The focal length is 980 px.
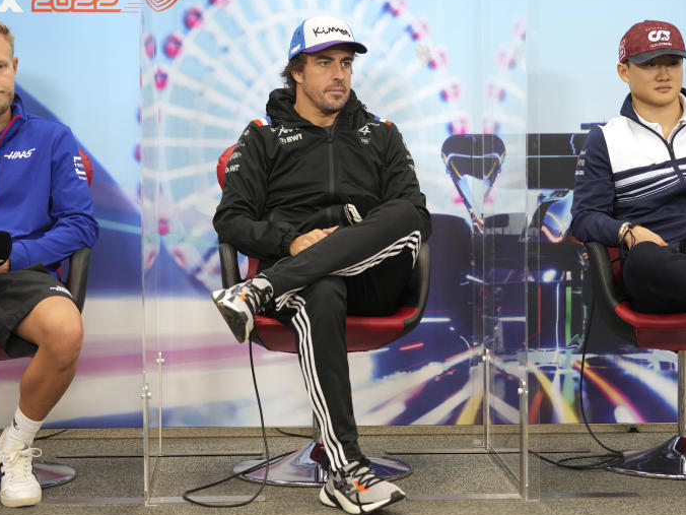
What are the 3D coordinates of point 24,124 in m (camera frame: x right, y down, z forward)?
(-0.94, -0.39, 2.89)

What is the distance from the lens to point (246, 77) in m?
3.38

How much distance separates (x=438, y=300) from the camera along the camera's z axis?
3.46 meters

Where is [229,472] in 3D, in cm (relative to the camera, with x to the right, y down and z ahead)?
(-33, 63, 289)

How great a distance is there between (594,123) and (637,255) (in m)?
0.86

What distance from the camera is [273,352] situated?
3429mm

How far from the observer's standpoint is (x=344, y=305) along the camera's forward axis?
2.54m

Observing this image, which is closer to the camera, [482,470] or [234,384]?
[482,470]

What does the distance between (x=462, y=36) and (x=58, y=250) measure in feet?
5.16

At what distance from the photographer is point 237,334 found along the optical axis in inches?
96.7

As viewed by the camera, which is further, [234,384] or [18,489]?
[234,384]

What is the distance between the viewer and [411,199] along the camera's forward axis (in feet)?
9.41

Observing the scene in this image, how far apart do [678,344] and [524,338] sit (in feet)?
1.41

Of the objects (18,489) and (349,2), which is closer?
(18,489)

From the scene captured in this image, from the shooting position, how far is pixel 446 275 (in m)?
3.45

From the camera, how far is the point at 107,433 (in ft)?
11.2

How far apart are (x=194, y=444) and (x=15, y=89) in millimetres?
1363

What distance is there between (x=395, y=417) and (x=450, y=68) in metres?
1.24

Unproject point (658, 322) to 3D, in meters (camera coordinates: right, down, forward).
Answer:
(0.85, 0.18, 2.66)

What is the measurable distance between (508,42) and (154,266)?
1.17 m

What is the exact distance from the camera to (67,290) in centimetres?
269
